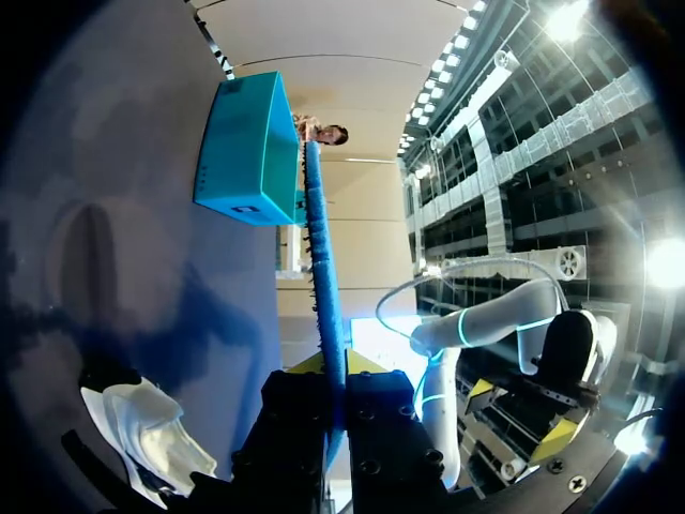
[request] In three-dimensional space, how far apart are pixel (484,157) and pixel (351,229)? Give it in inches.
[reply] About 160.8in.
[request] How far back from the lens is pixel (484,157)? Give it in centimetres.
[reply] About 402.5cm.
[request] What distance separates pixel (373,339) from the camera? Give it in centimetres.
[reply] About 182.2cm.
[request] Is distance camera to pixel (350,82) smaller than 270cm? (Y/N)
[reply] Y.
